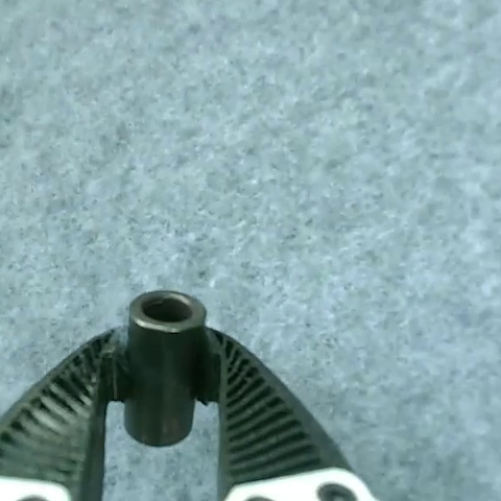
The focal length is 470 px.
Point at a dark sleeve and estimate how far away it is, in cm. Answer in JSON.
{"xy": [163, 365], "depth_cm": 10.8}
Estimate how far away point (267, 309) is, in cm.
14.1
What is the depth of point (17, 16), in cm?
18.4
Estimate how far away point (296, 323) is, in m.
0.138
